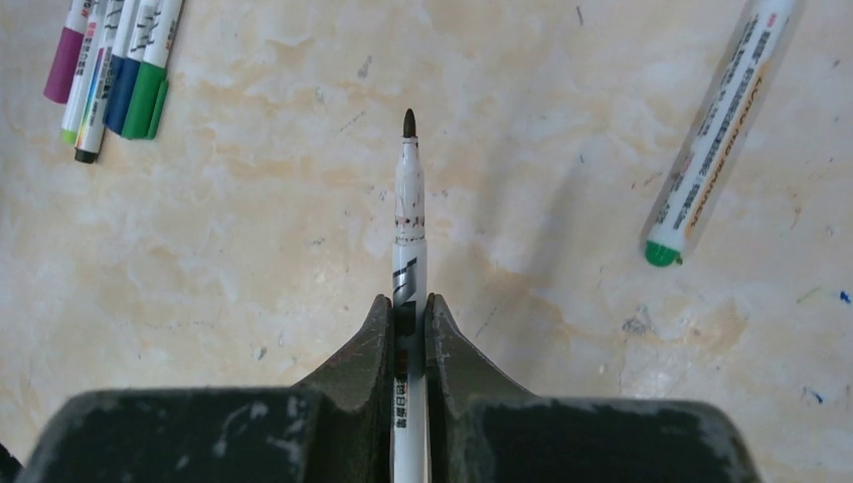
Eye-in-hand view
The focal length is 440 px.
How far in the gripper's pointing direction does the thin white pen barrel @ (738, 88) lie beyond the fingertips, in cm? Answer in a sentence. -> Depth-wise, along the approach, the thin white pen barrel @ (738, 88) lies in front of the fingers by 5.1 cm.
How far in the gripper's pointing direction does the green cap @ (152, 86) lie beyond the fingertips, in cm? Answer in a sentence. -> Depth-wise, along the approach, the green cap @ (152, 86) lies in front of the fingers by 13.0 cm.
How far left or right of the fingertips is the thin white pen barrel @ (738, 88), in cm? Answer in a sentence. -> The TCP must translate sideways to align with the thin white pen barrel @ (738, 88), by 10.8 cm right.
how much left or right till im lined up with the green cap @ (152, 86)
(in cm) Answer in a sentence. -> The sideways correction needed to align the end effector with the green cap @ (152, 86) is 14.0 cm left.
